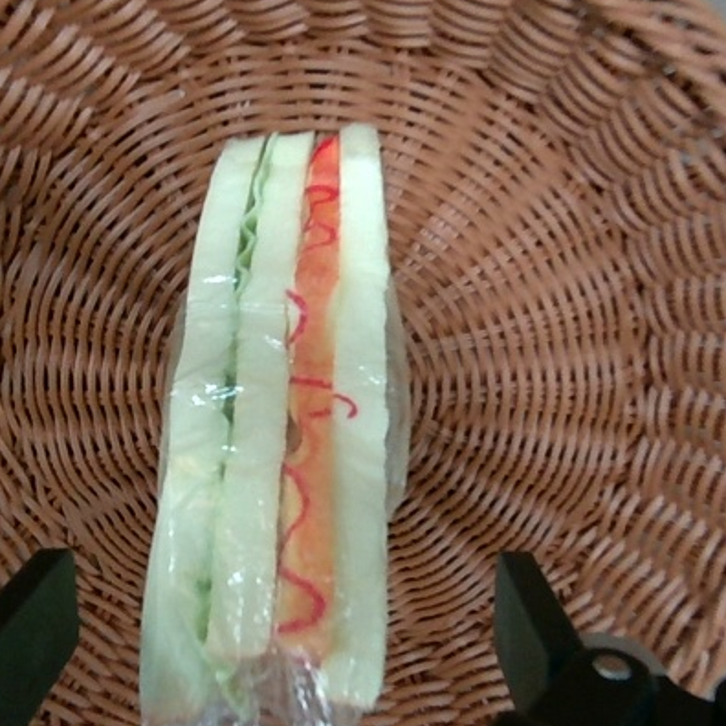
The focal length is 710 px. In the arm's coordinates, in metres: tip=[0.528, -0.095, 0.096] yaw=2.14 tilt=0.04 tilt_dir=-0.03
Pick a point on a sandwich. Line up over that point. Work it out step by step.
Sandwich: at (281, 470)
Spot straight below the gripper: (291, 561)
Error right in the image ≈ -0.001 m
Error up in the image ≈ 0.027 m
Image right, in the arm's axes = (cos(yaw), sin(yaw)) = (cos(2.14), sin(2.14)) = (-0.539, 0.842)
Image up, in the arm's axes = (-sin(yaw), cos(yaw)) = (-0.842, -0.539)
Move = error right · image right + error up · image up = -0.001 · (-0.539, 0.842) + 0.027 · (-0.842, -0.539) = (-0.022, -0.015) m
New position = tip + move = (0.528, -0.095) + (-0.022, -0.015) = (0.506, -0.110) m
Length of the move = √((-0.022)² + (-0.015)²) = 0.027 m
Lined up already (within 0.02 m)? 0.027 ≥ 0.02, so no
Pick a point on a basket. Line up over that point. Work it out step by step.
Basket: at (635, 252)
Spot straight below the gripper: (291, 561)
Error right in the image ≈ 0.104 m
Error up in the image ≈ 0.063 m
Image right, in the arm's axes = (cos(yaw), sin(yaw)) = (cos(2.14), sin(2.14)) = (-0.539, 0.842)
Image up, in the arm's axes = (-sin(yaw), cos(yaw)) = (-0.842, -0.539)
Move = error right · image right + error up · image up = 0.104 · (-0.539, 0.842) + 0.063 · (-0.842, -0.539) = (-0.109, 0.054) m
New position = tip + move = (0.528, -0.095) + (-0.109, 0.054) = (0.419, -0.041) m
Length of the move = √((-0.109)² + 0.054²) = 0.122 m
Lined up already (within 0.02 m)? 0.122 ≥ 0.02, so no
